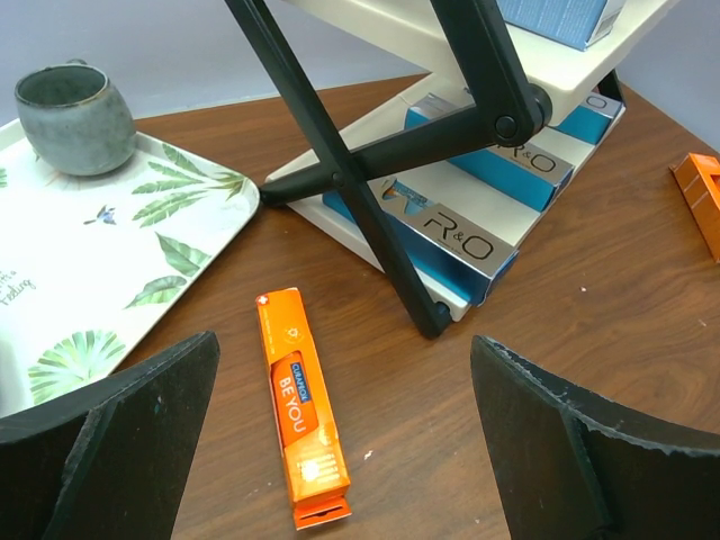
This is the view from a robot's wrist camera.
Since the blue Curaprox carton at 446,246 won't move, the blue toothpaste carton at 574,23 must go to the left in the image to meet it.
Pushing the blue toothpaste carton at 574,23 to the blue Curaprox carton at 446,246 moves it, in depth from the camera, farther
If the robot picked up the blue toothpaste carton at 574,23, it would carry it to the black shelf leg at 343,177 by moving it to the left in the frame.
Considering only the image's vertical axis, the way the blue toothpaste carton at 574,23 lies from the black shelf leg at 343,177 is up.
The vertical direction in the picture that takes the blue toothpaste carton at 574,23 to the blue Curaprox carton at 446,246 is down.
